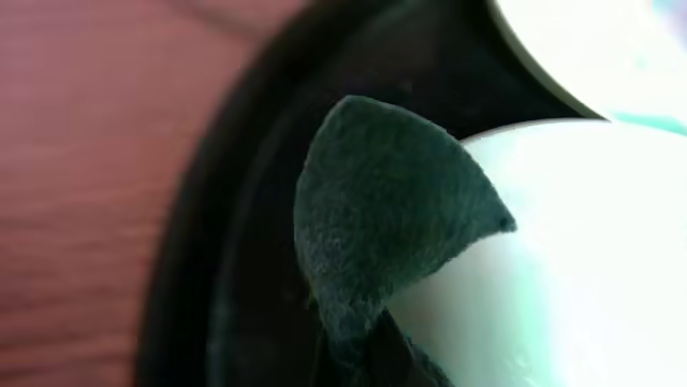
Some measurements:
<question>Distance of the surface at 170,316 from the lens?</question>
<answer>12.3 cm</answer>
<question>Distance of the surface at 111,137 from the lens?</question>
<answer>14.6 cm</answer>
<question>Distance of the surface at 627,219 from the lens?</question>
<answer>12.8 cm</answer>
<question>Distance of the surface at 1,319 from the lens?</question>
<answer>12.4 cm</answer>
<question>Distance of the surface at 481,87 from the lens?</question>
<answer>14.5 cm</answer>
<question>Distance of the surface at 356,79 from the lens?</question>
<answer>14.8 cm</answer>
